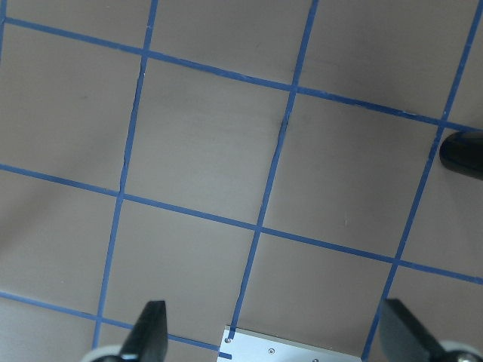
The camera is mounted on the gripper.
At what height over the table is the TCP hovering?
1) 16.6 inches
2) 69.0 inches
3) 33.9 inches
1
